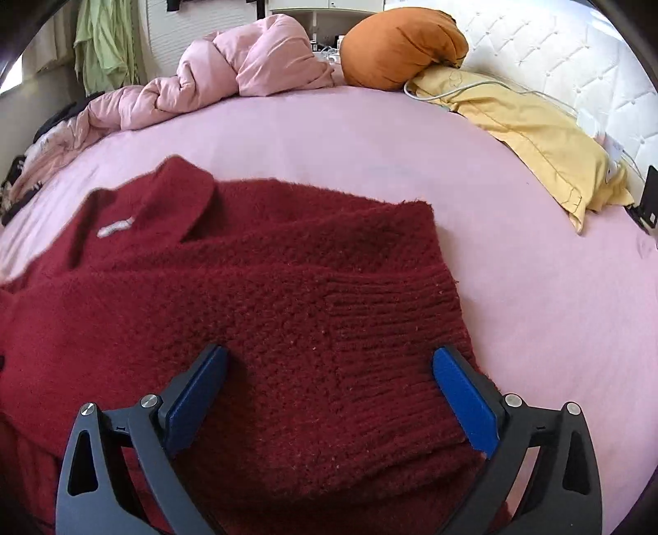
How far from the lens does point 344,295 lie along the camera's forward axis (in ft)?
0.39

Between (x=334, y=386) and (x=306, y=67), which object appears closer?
(x=334, y=386)

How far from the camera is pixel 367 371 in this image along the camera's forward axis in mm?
101

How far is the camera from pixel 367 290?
0.12m

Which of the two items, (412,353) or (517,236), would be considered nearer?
(412,353)

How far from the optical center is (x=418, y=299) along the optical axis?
0.12 m

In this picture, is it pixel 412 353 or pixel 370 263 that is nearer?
pixel 412 353

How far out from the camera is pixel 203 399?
0.08 meters

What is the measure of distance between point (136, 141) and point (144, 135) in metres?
0.03

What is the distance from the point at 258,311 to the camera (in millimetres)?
115

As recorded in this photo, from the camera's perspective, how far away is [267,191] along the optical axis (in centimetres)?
17.2

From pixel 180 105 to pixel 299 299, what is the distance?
2.157 ft

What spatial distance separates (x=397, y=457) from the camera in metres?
0.08

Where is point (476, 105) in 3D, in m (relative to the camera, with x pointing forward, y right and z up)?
(0.356, 0.301, 0.344)

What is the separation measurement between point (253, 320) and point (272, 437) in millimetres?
53

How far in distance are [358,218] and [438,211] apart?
8.7 centimetres

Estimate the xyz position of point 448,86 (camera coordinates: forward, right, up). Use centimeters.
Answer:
(40.6, 27.6, 43.4)

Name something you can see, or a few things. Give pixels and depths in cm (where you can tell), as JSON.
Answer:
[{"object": "orange cushion", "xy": [403, 45]}, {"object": "bunched pink duvet", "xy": [247, 66], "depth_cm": 42.3}, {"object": "yellow pillow", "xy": [535, 140]}, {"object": "white cable", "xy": [464, 87]}]
